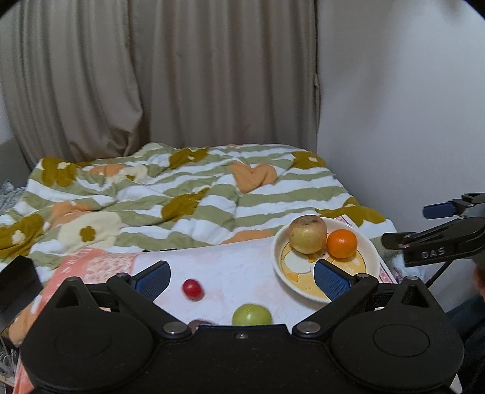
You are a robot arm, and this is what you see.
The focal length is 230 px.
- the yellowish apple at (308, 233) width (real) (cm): 6.9
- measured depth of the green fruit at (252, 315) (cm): 26.8
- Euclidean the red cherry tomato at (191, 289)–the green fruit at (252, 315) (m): 0.111
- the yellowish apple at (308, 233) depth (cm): 37.1
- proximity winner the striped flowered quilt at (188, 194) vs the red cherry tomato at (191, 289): red cherry tomato
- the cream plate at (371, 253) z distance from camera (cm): 37.0
